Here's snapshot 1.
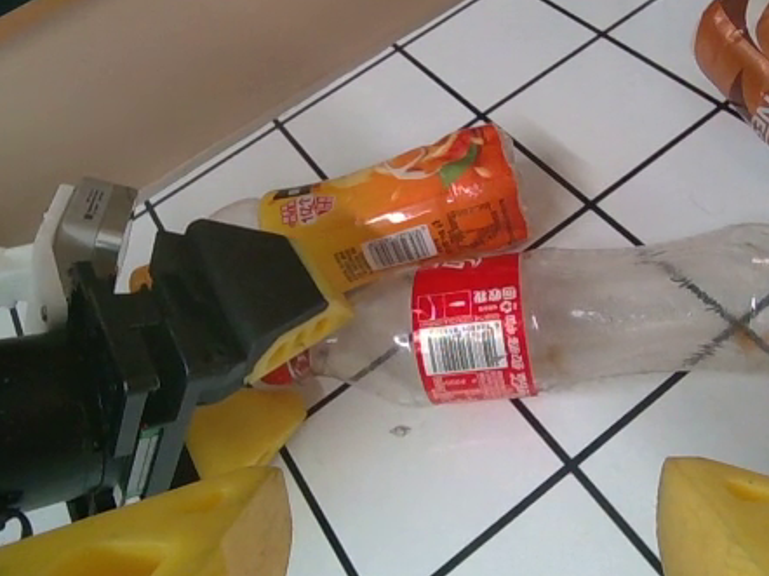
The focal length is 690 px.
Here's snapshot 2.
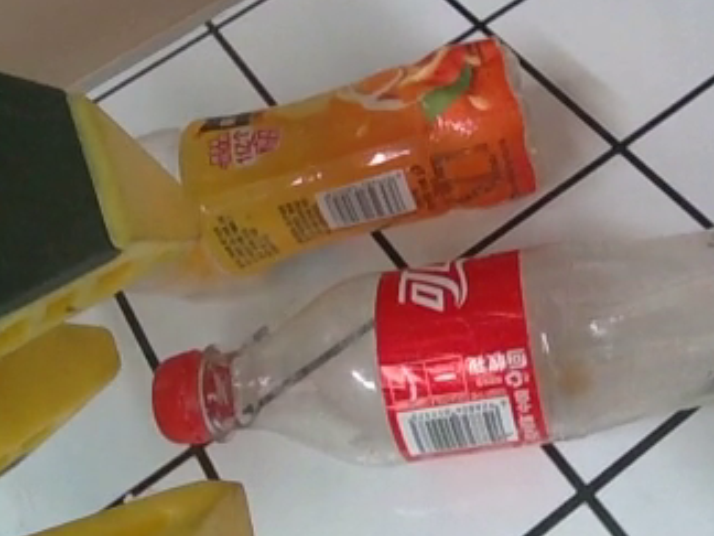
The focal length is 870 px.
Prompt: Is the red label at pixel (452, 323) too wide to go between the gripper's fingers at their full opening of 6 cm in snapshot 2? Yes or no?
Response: no

